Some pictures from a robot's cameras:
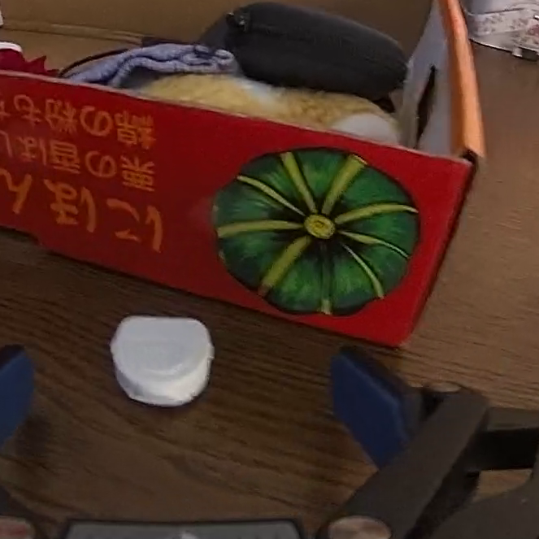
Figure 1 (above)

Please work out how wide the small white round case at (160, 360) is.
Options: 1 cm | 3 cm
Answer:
3 cm
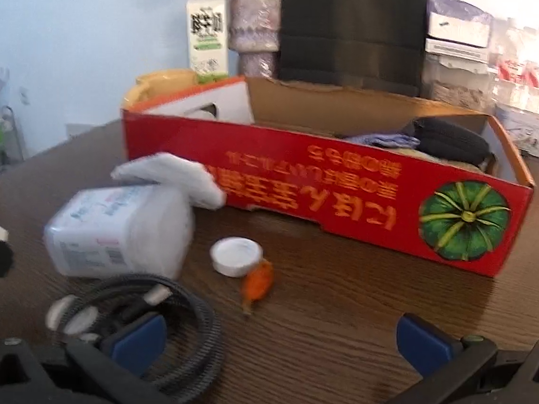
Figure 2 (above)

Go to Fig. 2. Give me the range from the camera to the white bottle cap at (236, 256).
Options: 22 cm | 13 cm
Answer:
22 cm
